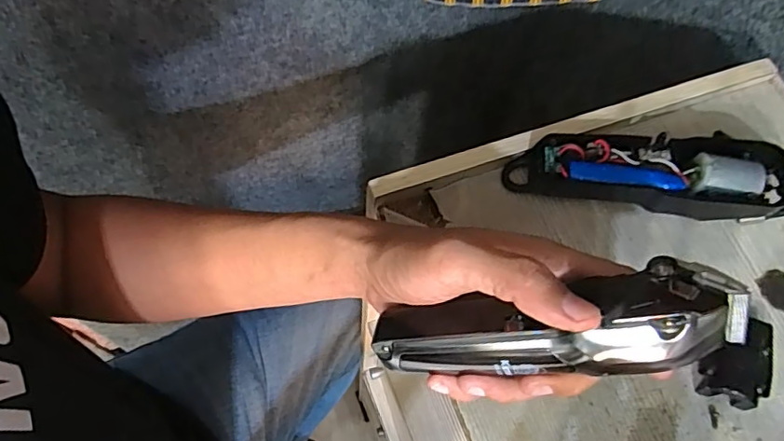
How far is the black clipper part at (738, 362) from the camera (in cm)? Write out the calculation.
Edge pixels: (750, 318), (750, 409)
True size ≈ 5.3 cm
Size in pixels = 409 − 318 = 91 px
Focal length ≈ 550 px
Depth = focal length × true size / size in pixels = 550 × 5.3 / 91 = 32.0 cm
